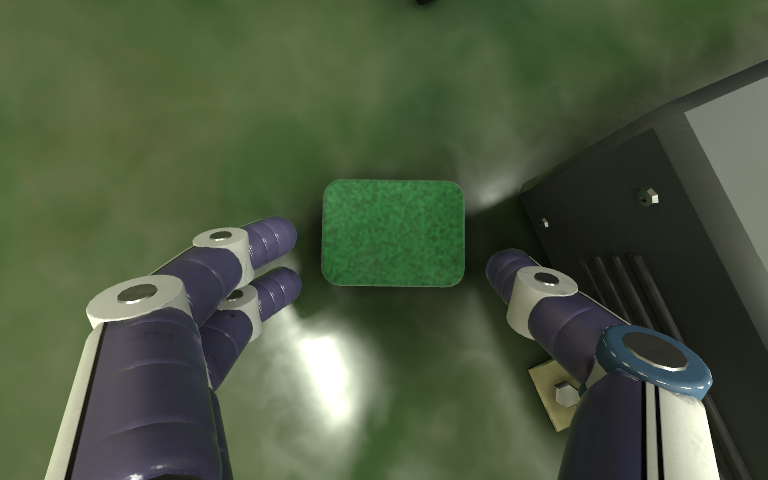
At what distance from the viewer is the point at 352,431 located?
151 mm

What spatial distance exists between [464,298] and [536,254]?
43mm

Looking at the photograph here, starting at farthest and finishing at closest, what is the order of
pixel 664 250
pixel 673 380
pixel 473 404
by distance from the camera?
pixel 473 404 > pixel 664 250 > pixel 673 380

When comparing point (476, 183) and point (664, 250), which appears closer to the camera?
point (664, 250)

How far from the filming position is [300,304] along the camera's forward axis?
0.156 metres

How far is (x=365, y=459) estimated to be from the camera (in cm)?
15.0

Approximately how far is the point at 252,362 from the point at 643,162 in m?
0.172

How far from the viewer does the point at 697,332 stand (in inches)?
3.35

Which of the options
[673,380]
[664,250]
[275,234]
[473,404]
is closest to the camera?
[673,380]

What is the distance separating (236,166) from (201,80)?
0.051 meters

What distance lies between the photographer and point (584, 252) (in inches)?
4.64

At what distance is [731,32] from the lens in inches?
6.53

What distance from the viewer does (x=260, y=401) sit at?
0.152 metres

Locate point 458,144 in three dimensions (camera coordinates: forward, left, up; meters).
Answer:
(0.162, -0.039, 0.050)

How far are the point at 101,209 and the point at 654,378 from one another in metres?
0.228

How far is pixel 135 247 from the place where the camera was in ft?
0.518

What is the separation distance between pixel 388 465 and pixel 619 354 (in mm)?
126

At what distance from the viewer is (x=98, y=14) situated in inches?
6.58

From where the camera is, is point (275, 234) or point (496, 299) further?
point (496, 299)

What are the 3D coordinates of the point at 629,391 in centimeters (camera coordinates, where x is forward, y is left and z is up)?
(6.1, -4.9, -3.0)

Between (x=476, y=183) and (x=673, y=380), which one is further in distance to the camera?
(x=476, y=183)

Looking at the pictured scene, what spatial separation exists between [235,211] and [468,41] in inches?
6.00

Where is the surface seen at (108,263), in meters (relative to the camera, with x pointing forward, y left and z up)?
(0.157, 0.140, -0.012)
